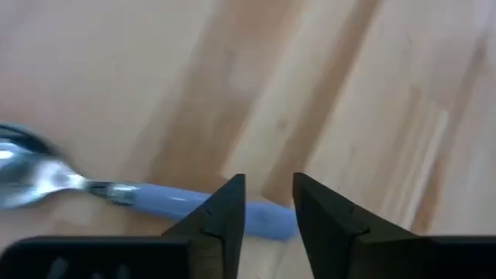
> The purple-blue handle: nearer than 0.1 m to the end effector's fingertips?
yes
> Figure out whether the spoon lies left or right of the hand.
left
> In the camera on the hand, the spoon is how much up or down from the gripper center line?
up 0.007 m
